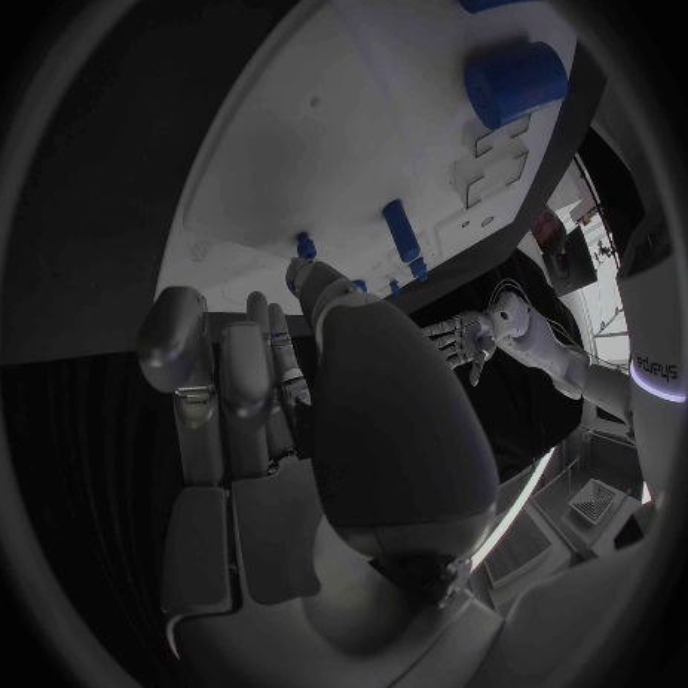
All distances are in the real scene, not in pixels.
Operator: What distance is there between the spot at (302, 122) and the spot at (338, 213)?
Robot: approx. 6.3 cm
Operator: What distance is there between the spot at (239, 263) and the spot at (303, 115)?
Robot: approx. 11.1 cm
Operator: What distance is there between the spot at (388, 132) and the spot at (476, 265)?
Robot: approx. 52.8 cm
